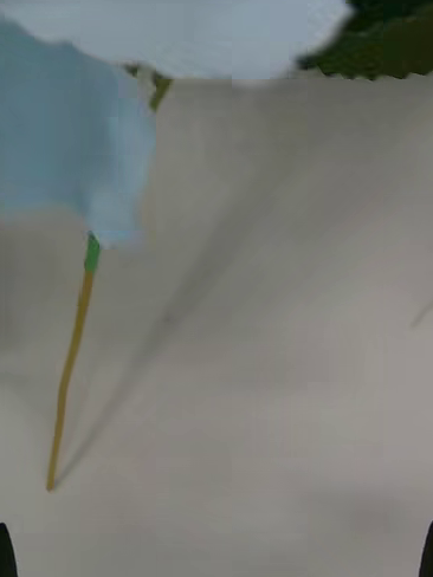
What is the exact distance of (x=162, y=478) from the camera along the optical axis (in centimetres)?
19.2

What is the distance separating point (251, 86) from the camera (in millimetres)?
145

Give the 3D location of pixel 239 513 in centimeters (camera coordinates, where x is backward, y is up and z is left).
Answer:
(-18.0, -9.0, -0.9)

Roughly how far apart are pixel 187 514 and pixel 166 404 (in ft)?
0.17

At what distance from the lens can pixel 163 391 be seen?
0.18 m

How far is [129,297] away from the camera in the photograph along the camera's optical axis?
180mm

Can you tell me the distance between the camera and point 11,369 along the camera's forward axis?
0.707 feet

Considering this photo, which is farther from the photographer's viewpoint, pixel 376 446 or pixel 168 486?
pixel 168 486

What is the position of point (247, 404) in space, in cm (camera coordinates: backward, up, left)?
(-16.9, -4.3, -1.1)

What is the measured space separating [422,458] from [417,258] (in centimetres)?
6.5

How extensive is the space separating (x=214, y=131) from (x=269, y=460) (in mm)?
118

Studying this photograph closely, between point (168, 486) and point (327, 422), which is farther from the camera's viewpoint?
point (168, 486)

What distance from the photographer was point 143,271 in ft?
0.57

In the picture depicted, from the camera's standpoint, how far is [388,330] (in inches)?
5.66

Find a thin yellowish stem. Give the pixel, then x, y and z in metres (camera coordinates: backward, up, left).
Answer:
[71,365], at (-0.199, -0.034, 0.063)

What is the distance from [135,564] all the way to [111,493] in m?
0.04

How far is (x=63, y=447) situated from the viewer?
21.2 centimetres

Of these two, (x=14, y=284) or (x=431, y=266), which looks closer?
(x=431, y=266)
